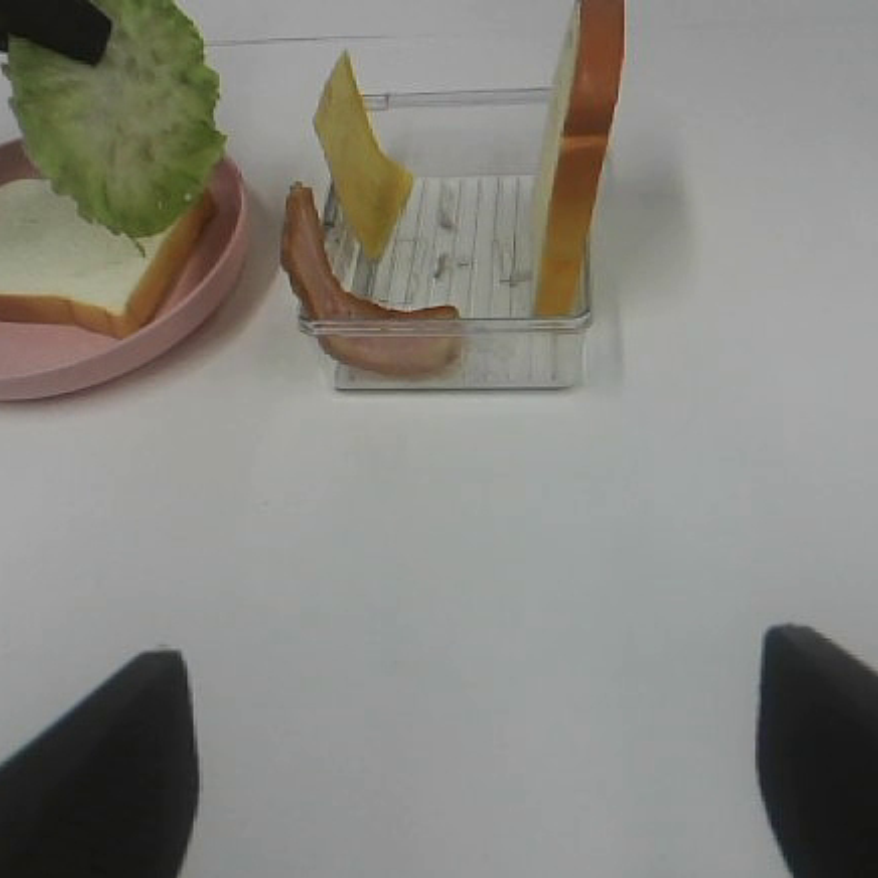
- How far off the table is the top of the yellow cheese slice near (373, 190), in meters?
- roughly 0.073 m
